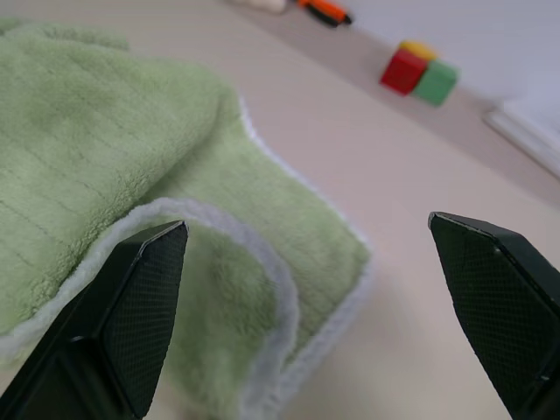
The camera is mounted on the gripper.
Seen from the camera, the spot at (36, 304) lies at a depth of 4.2 inches.
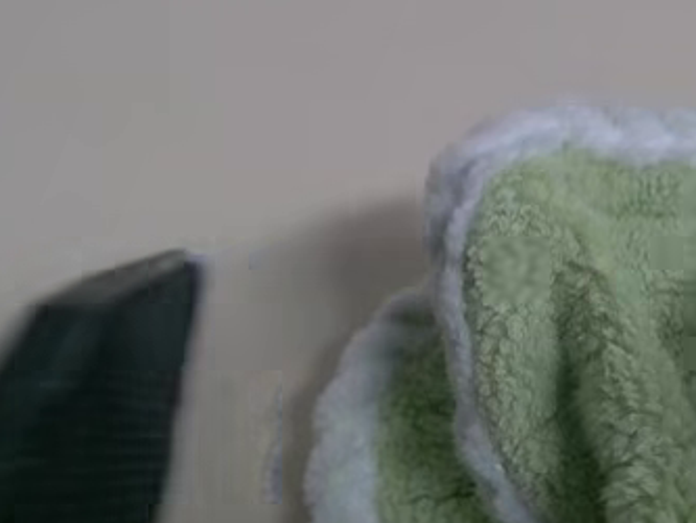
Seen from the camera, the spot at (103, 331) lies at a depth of 2.9 inches.
